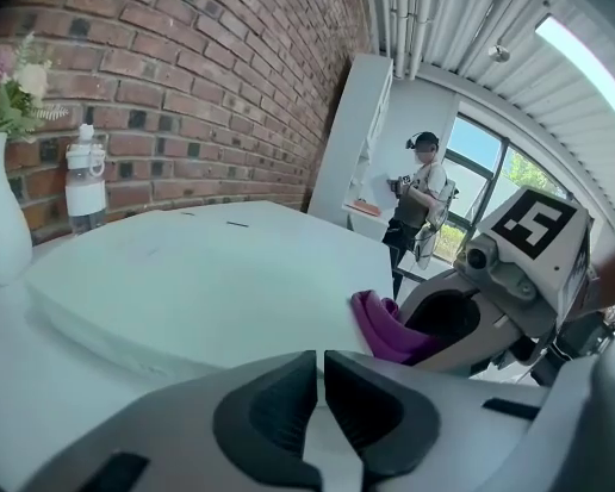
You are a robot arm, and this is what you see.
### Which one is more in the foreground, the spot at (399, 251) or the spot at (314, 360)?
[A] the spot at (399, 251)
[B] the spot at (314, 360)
B

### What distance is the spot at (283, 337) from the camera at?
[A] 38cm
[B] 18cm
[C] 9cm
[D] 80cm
B

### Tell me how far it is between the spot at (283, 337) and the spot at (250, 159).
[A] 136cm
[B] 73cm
B

